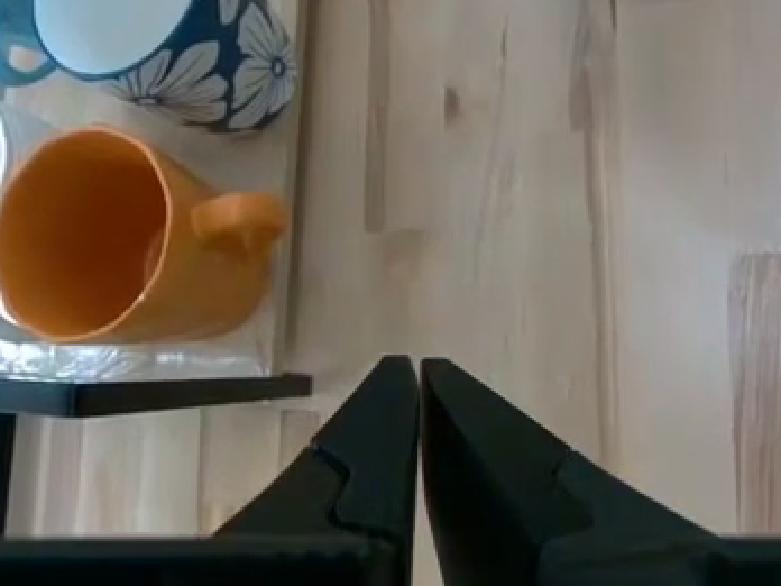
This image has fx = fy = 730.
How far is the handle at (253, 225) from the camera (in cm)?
28.6
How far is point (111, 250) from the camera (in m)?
0.346
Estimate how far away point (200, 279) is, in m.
0.299
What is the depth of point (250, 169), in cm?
37.2
